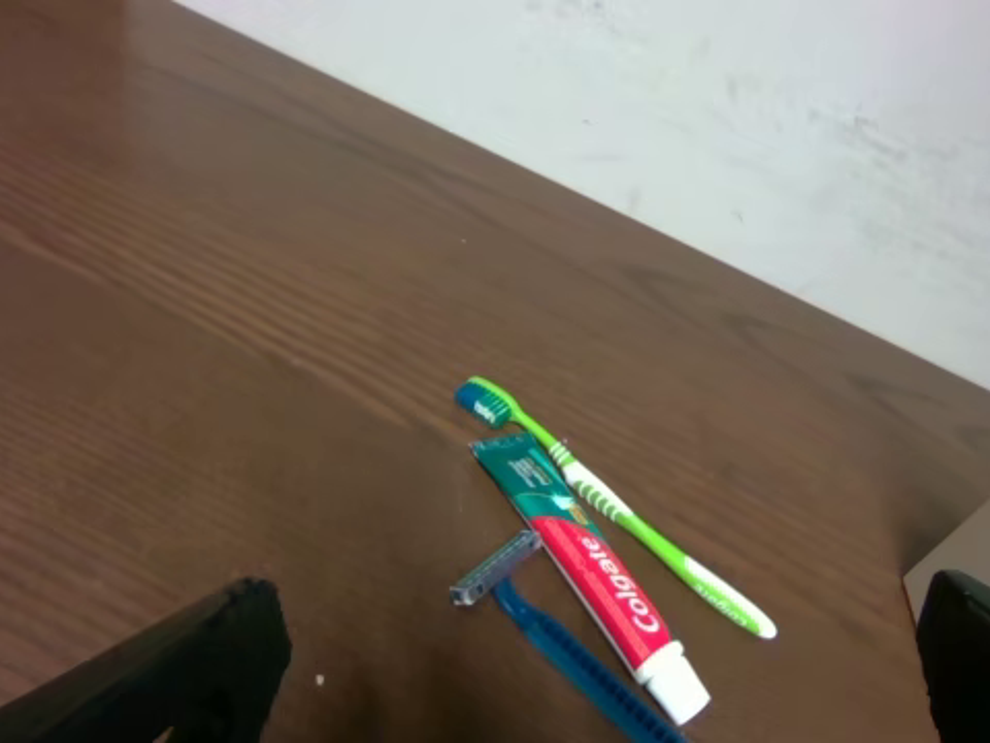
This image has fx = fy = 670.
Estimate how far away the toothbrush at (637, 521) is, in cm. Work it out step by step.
True size ≈ 18.4 cm
Endpoints: (465, 384), (776, 632)
Apparent size = √((776 - 465)² + (632 - 384)²) = 398 px
Depth = focal length · true size / apparent size = 670 · 18.4 / 398 = 31.0 cm
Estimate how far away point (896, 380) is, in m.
0.550
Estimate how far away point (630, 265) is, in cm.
52.7
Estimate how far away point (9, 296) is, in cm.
28.4
